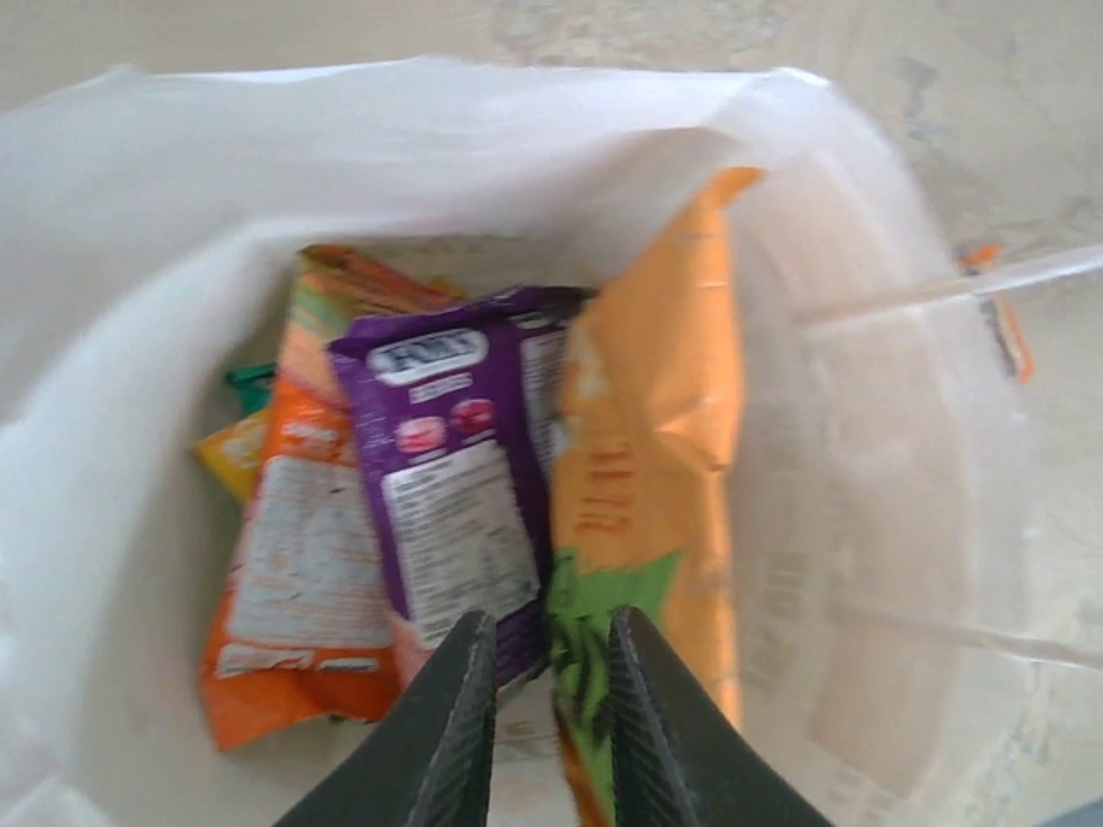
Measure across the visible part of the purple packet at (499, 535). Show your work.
Real size ≈ 13.0 cm
Opposite edges: (455, 307), (527, 675)
Apparent size = sqrt((527 - 455)^2 + (675 - 307)^2) = 375 px
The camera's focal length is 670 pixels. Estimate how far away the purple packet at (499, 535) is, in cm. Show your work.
Depth = focal length * real size / apparent size = 670 * 13.0 / 375 = 23.2 cm
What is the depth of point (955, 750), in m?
0.137
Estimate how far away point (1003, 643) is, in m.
0.137
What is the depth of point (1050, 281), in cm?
46.3
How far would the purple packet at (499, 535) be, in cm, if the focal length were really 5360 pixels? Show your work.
Depth = focal length * real size / apparent size = 5360 * 13.0 / 375 = 185.8 cm
